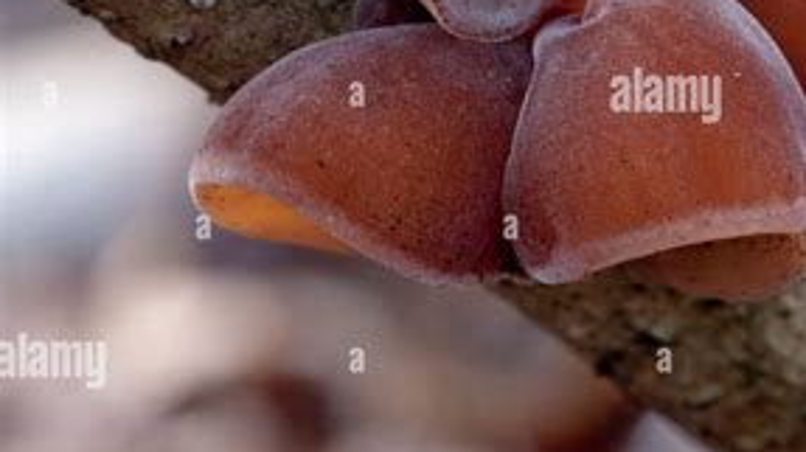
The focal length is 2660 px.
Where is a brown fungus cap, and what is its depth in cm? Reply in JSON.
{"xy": [372, 150], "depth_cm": 23.2}
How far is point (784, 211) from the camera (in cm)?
23.0
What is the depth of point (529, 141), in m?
0.232
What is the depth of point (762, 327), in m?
0.289
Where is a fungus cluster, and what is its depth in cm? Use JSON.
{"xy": [551, 60], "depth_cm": 23.6}
